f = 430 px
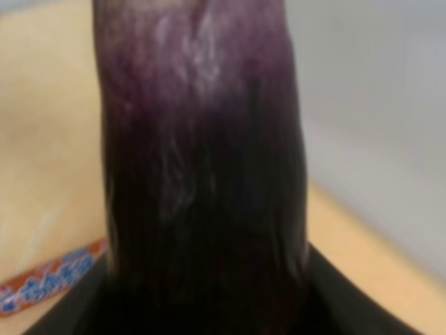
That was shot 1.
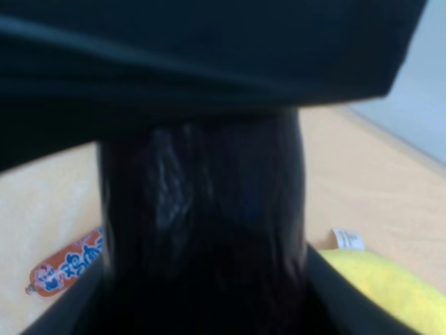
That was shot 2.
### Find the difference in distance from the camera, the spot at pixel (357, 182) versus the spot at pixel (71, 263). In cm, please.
7.8 cm.

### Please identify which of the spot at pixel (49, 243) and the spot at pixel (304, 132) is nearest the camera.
The spot at pixel (49, 243).

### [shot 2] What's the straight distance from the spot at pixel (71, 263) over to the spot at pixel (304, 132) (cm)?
27.8 cm.

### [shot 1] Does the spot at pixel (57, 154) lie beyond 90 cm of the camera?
No.

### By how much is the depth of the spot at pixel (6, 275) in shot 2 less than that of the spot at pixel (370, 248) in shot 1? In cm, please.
11.5 cm.

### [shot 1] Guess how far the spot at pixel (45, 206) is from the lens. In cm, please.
44.5 cm.

